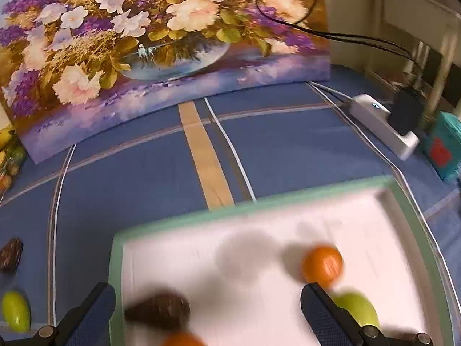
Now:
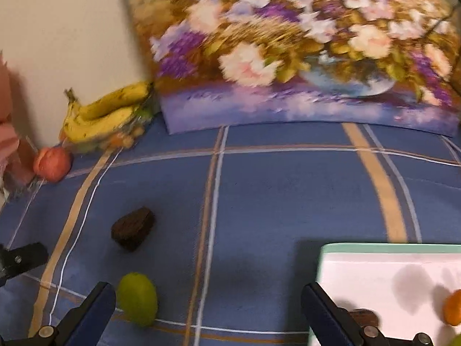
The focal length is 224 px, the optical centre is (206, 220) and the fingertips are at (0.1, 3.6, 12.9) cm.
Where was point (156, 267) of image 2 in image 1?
[27, 285]
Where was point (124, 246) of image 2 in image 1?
[9, 274]
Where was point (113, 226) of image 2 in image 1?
out of view
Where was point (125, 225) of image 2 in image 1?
[2, 256]
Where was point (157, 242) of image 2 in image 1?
[25, 264]
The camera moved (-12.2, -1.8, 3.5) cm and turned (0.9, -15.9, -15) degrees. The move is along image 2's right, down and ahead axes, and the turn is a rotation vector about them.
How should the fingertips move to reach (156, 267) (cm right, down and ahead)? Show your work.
In image 1: (27, 285)
Lens distortion: too large to triangulate
Depth ≈ 22.2 cm
Right of the camera ≈ -5.2 cm
Down from the camera ≈ 4.8 cm
Offset = (right, down, depth) - fingertips = (-5.2, 4.8, 22.2) - (0.1, 3.6, 12.9) = (-5.3, 1.2, 9.3) cm
Would closing now pinch that exact spot? no
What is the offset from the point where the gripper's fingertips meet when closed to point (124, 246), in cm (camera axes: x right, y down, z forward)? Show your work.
In image 1: (9, 274)
Lens distortion: too large to triangulate
Depth ≈ 24.7 cm
Right of the camera ≈ -9.6 cm
Down from the camera ≈ 3.0 cm
Offset = (right, down, depth) - fingertips = (-9.6, 3.0, 24.7) - (0.1, 3.6, 12.9) = (-9.7, -0.6, 11.8) cm
Would closing now pinch that exact spot? no
